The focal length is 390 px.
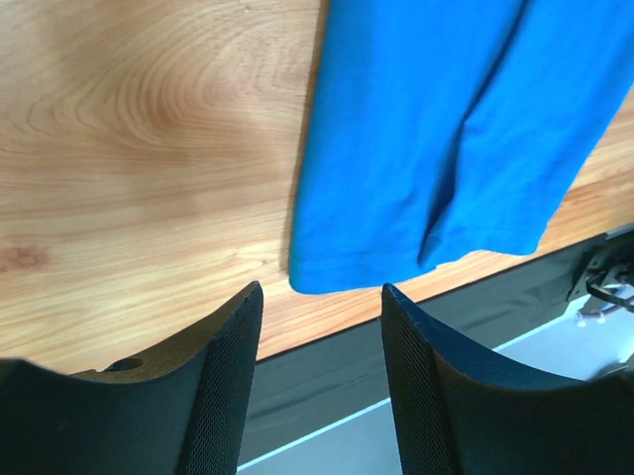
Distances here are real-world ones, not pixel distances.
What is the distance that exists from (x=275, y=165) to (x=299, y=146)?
0.044 ft

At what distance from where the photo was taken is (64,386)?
0.132ft

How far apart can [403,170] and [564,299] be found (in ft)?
1.059

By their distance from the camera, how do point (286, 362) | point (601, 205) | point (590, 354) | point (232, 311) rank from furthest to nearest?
point (590, 354) → point (601, 205) → point (286, 362) → point (232, 311)

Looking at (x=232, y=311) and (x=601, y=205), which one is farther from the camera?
(x=601, y=205)

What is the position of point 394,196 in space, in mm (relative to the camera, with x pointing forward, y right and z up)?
(200, 37, 23)

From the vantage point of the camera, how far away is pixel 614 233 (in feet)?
1.250

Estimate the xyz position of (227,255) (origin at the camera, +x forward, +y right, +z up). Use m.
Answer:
(0.186, -0.046, -0.007)

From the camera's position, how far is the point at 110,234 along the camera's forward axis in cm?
15.4

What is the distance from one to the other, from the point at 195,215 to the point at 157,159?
30 mm

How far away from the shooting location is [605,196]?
327 mm

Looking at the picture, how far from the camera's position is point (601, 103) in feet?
0.766

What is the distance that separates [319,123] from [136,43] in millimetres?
72

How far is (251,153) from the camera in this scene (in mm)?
161

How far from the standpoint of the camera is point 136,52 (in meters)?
0.123

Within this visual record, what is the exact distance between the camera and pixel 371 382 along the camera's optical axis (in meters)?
0.324

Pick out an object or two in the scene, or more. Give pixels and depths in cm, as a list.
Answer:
- blue t-shirt [436,149]: 20.0 cm
- wooden table [129,178]: 14.5 cm

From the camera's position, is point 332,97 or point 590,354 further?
point 590,354
